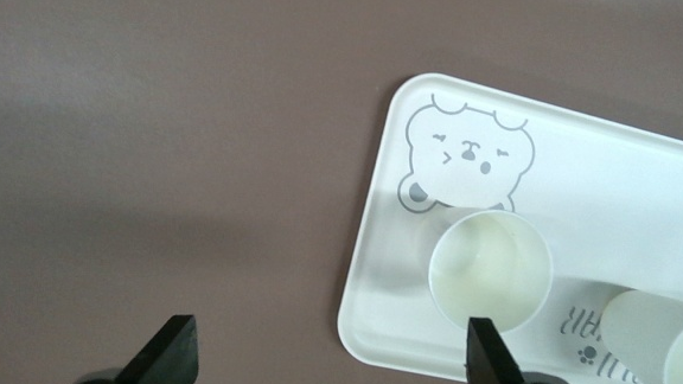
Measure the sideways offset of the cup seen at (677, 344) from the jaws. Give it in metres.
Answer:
right by 0.210 metres
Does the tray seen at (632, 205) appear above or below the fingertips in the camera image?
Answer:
above
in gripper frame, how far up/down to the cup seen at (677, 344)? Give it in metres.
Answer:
down by 0.059 metres
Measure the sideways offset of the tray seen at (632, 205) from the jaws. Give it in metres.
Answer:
right by 0.230 metres
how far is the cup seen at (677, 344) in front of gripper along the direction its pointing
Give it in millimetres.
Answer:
119 millimetres
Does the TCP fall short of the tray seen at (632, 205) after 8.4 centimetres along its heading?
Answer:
yes
